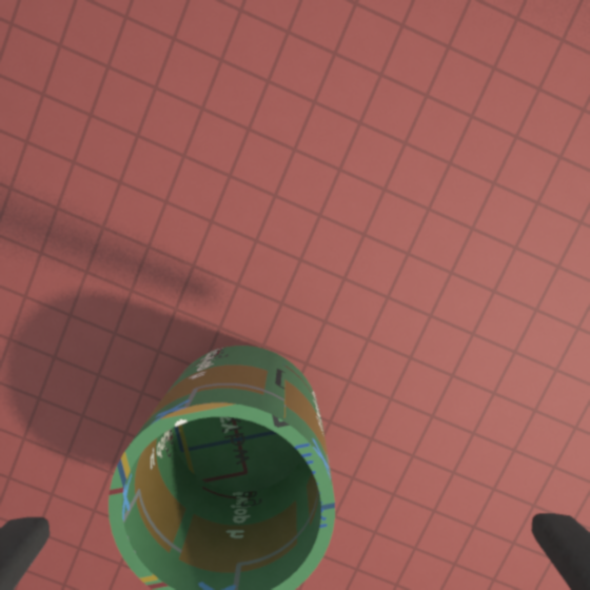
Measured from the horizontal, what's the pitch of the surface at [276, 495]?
88°
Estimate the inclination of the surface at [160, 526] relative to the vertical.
1°
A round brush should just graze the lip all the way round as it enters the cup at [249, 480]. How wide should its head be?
4 cm
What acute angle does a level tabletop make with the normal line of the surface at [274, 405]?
0°
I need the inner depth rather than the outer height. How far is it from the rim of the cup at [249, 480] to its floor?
5 cm
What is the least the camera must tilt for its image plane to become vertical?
81°
